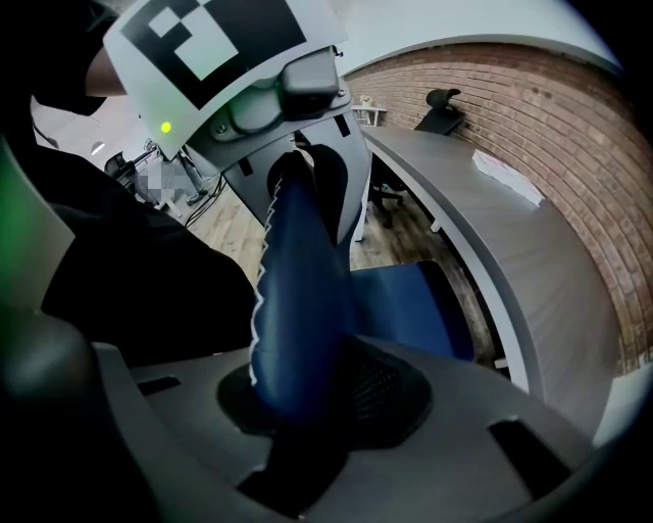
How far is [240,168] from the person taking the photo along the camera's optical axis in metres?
0.08

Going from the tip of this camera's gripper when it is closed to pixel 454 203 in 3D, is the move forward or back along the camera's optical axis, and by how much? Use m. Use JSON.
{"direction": "forward", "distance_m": 0.098}

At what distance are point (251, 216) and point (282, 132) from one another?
1547 mm

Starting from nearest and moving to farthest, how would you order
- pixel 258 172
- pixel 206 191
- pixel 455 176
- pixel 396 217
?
pixel 258 172 → pixel 455 176 → pixel 396 217 → pixel 206 191

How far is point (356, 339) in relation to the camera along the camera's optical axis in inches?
3.81

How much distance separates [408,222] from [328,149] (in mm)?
1346

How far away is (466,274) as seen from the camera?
876mm

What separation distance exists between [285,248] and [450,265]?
1268 mm

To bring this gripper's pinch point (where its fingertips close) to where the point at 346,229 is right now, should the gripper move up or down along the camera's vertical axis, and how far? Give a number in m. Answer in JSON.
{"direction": "up", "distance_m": 0.079}

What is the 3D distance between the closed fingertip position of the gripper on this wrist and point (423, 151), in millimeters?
538

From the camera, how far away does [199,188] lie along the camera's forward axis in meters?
1.70

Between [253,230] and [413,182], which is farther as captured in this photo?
[253,230]

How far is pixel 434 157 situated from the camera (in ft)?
1.09

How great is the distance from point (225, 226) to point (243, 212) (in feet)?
0.74

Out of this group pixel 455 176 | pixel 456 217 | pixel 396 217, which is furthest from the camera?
pixel 396 217

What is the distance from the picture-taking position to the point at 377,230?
1172mm

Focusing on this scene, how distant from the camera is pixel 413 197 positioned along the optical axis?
138.3 centimetres

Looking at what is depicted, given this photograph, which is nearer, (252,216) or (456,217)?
(456,217)

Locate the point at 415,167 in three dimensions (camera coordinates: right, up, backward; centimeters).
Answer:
(19.9, 20.5, -28.5)

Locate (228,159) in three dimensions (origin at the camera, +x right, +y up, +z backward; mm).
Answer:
(-58, 58, -72)

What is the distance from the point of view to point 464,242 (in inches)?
7.71

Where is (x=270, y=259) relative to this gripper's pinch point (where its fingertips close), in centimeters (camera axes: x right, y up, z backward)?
(-2.2, 5.2, 3.0)

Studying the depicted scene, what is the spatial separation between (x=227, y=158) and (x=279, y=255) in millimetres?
66

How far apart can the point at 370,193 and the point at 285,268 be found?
1.31m

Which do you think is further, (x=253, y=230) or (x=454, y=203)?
(x=253, y=230)

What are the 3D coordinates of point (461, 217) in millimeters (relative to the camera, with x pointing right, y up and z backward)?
(211, 65, -190)

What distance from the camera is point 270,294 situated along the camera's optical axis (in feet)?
0.21
